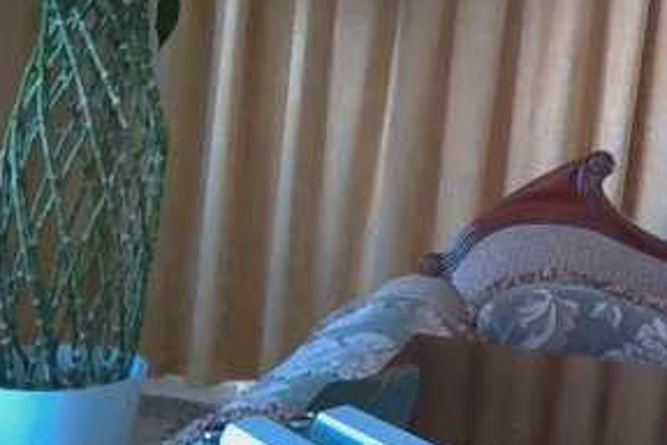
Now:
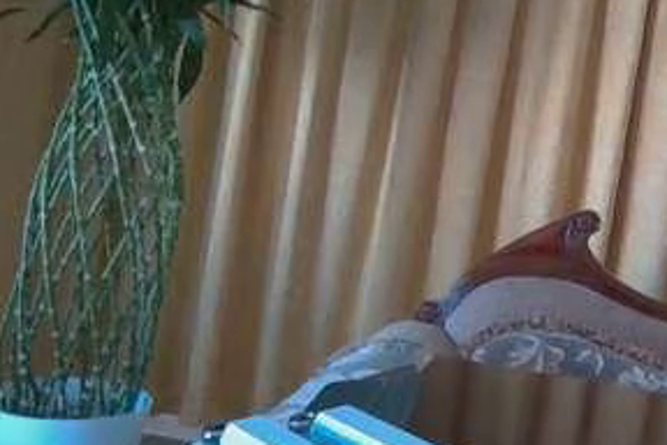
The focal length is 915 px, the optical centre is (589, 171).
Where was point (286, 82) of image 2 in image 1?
[276, 24]
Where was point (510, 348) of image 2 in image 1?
[520, 304]
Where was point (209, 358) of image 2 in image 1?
[212, 316]
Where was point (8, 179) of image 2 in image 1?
out of view
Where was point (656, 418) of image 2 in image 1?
out of view
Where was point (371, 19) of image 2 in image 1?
out of view
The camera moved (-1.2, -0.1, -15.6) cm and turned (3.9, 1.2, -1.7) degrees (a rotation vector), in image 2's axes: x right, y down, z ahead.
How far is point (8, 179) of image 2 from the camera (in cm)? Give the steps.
Match in image 1: out of view, so can't triangulate
Estimated depth ≈ 260.2 cm
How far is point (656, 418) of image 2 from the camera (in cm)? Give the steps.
Match in image 1: out of view, so can't triangulate
Estimated depth ≈ 80.8 cm
